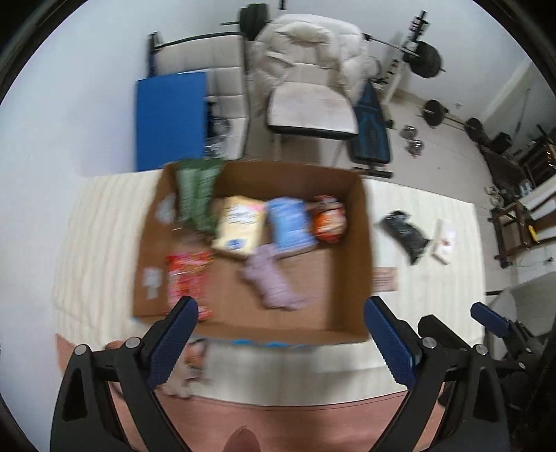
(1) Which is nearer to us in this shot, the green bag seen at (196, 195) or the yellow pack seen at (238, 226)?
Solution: The green bag.
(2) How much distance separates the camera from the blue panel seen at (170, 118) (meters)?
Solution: 0.640 m.
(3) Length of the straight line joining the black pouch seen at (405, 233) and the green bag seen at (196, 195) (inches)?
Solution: 15.3 in.
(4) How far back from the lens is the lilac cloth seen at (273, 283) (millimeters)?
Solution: 321 mm.
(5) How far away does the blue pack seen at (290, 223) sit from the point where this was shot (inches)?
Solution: 13.6 in.
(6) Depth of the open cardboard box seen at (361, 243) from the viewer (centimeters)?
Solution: 31.3 cm.
